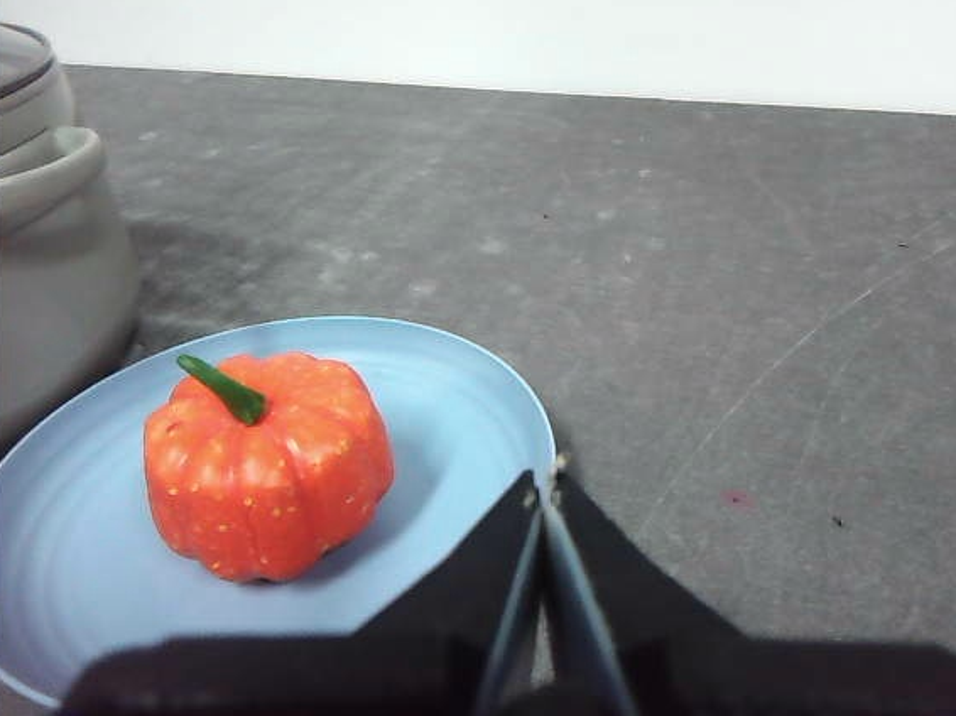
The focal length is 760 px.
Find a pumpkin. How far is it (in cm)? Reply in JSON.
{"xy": [269, 470], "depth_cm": 23.4}
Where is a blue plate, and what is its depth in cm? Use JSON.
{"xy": [88, 585], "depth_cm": 25.9}
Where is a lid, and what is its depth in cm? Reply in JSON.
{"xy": [10, 49], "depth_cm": 34.9}
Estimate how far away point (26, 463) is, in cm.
28.2
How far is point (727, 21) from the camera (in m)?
0.690
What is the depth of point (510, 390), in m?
0.319
